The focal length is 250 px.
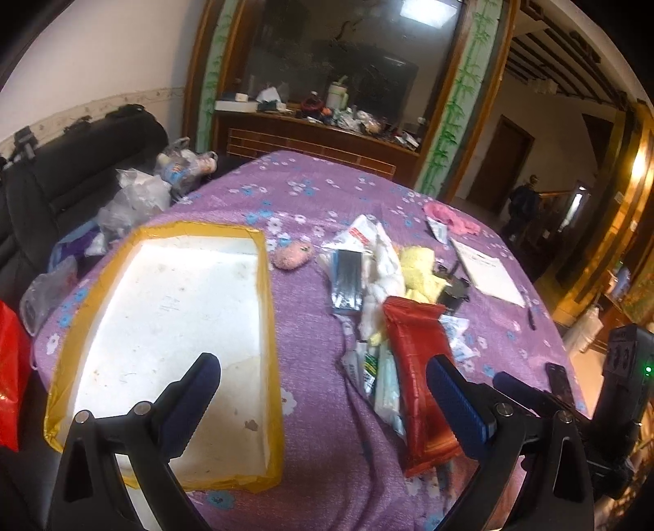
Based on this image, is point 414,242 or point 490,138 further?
point 490,138

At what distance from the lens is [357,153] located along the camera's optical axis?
1220mm

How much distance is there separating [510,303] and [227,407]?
555 millimetres

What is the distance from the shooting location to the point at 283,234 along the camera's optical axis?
16.02 inches

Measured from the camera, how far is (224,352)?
8.79 inches

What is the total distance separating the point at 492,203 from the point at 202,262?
4914 mm

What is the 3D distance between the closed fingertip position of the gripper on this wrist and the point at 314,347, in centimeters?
13.8

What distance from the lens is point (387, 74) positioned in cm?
103.0

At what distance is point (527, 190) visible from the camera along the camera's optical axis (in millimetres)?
2206

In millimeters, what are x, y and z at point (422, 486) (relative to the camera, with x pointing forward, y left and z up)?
(154, -88, -181)

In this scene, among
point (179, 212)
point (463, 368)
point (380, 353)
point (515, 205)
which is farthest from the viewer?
point (515, 205)

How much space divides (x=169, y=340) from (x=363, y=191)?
612mm

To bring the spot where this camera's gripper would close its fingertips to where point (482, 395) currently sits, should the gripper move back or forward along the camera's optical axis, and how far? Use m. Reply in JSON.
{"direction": "back", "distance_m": 0.061}

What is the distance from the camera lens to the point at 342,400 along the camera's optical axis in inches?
8.75

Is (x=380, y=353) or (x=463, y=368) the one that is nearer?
(x=380, y=353)

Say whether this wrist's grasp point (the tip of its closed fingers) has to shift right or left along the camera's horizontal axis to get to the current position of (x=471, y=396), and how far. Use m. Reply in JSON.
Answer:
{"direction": "right", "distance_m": 0.053}

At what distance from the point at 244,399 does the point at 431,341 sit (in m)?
0.184

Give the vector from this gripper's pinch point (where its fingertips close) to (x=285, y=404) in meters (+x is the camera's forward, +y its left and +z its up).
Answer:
(0.075, 0.034, -0.076)

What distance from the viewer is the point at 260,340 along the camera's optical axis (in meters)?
0.243

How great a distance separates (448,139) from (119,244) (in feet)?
5.286

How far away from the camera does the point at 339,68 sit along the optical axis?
3.491 feet

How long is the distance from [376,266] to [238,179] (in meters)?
0.399

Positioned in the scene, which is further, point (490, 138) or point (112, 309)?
point (490, 138)

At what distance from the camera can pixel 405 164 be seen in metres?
1.232

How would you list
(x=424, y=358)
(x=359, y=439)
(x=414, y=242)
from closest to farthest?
(x=359, y=439), (x=424, y=358), (x=414, y=242)

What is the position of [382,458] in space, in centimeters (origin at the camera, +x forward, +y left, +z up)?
(17.5, -5.2, -15.4)

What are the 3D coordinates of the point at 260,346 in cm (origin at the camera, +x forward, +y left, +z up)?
(23.8, 6.2, -6.4)
